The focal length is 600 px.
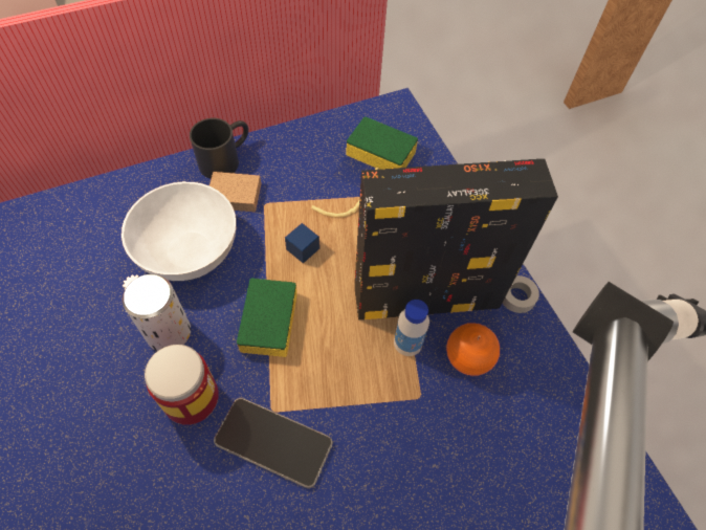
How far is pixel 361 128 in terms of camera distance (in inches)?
41.60

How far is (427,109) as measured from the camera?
2.317 metres

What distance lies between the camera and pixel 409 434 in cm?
81.9

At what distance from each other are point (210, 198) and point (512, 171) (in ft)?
1.609

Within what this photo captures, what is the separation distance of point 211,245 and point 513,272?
0.474 metres

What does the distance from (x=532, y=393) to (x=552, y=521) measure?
16.9cm

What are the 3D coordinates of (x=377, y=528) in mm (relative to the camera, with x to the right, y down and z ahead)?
(31, 334, 756)

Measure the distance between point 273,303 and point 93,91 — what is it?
535 millimetres

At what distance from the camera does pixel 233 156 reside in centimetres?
101.7

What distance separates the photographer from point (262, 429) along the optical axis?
80.8 cm

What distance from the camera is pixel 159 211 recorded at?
0.957m

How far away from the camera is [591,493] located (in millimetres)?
421

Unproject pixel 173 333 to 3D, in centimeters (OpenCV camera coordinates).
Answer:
(-25.0, 9.6, 82.9)

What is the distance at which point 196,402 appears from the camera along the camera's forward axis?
2.489 feet

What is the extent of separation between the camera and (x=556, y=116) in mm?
2315

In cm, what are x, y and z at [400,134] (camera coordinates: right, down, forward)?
(8.4, -23.0, 105.1)

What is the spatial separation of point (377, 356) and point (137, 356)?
0.350 metres

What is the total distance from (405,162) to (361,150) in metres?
0.080
